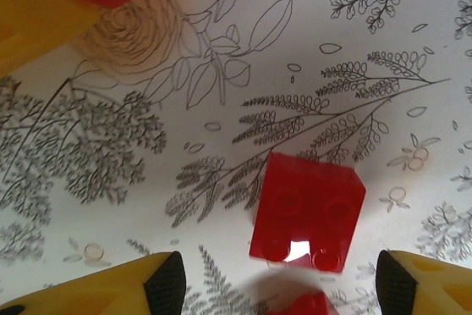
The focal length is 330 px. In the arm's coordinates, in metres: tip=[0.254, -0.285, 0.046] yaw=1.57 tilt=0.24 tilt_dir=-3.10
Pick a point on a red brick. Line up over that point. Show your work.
Red brick: pixel (309, 209)
Spot straight below the gripper: (279, 246)
Error right in the picture ≈ 0.009 m
Error up in the picture ≈ 0.012 m
Picture right, in the arm's axes = (cos(yaw), sin(yaw)) = (cos(1.57), sin(1.57)) = (0.001, 1.000)
Picture up, in the arm's axes = (-sin(yaw), cos(yaw)) = (-1.000, 0.001)
Move = error right * picture right + error up * picture up = 0.009 * (0.001, 1.000) + 0.012 * (-1.000, 0.001) = (-0.012, 0.009) m
Target = tip + move = (0.254, -0.285) + (-0.012, 0.009) = (0.242, -0.276) m
Distance to move = sqrt((-0.012)^2 + 0.009^2) = 0.015 m
Already lined up (within 0.02 m)? 0.015 < 0.02, so yes
